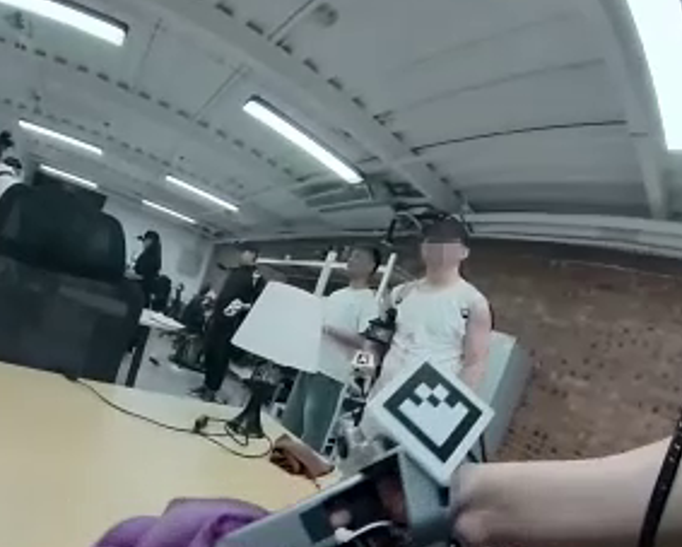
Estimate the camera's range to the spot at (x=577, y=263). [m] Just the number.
2.85
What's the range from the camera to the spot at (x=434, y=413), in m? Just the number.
0.21
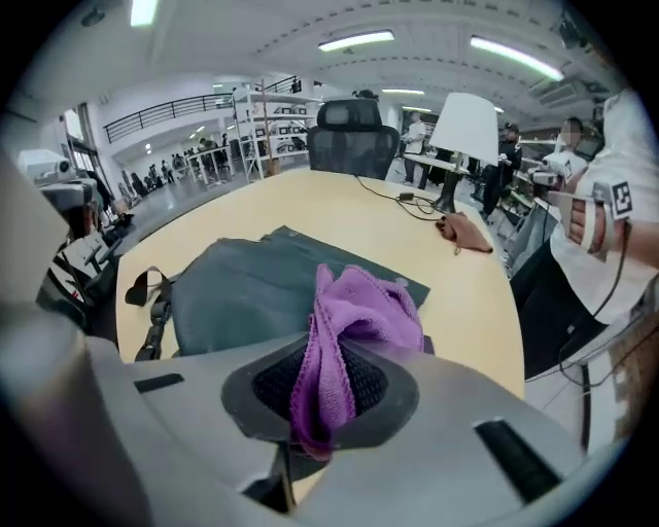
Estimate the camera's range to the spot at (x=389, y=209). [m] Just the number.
0.43
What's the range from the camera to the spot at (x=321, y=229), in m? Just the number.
0.35
